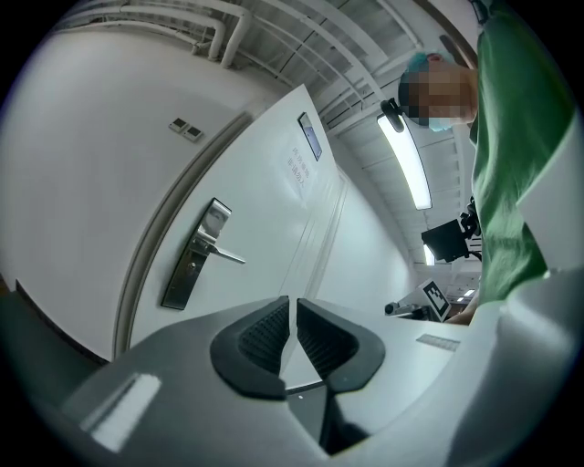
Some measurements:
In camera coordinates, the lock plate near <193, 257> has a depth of 32.5cm.
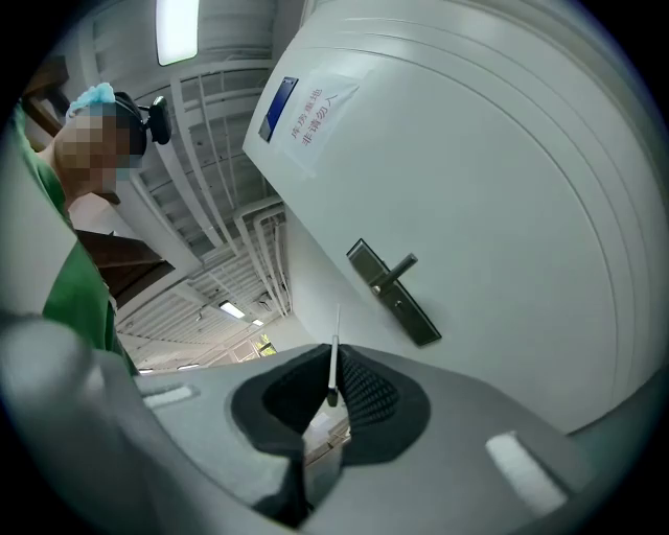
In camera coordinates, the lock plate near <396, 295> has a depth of 38.4cm.
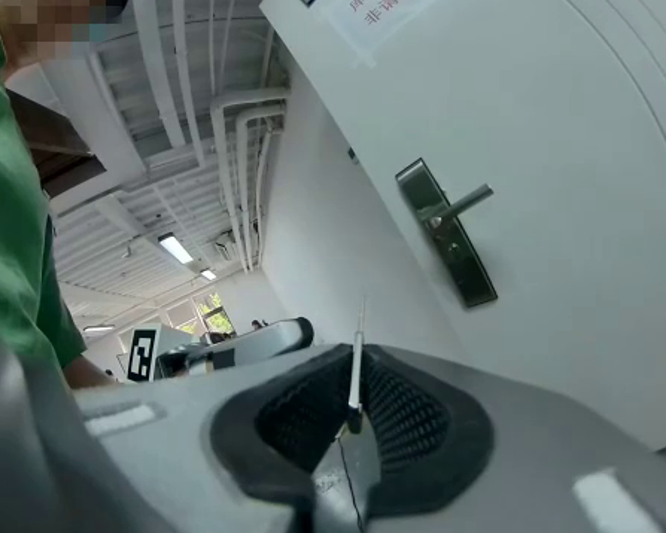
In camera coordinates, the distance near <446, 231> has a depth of 41.3cm.
